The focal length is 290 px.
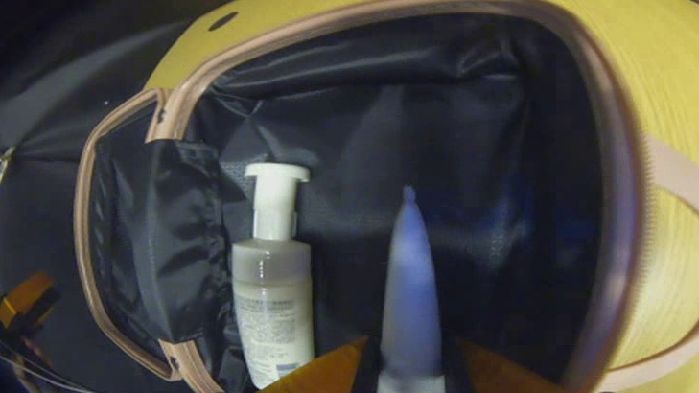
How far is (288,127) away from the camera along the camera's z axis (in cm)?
22.0

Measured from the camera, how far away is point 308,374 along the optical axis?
3.89 inches

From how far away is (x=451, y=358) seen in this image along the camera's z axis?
10.6 cm

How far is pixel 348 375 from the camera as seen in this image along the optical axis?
0.10m

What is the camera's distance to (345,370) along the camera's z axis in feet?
0.34

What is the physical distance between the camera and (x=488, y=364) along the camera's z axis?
0.10 m

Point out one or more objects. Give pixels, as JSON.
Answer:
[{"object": "open suitcase", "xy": [615, 201]}, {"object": "white tube", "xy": [409, 307]}, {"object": "pump bottle", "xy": [273, 278]}]

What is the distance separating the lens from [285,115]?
0.22m
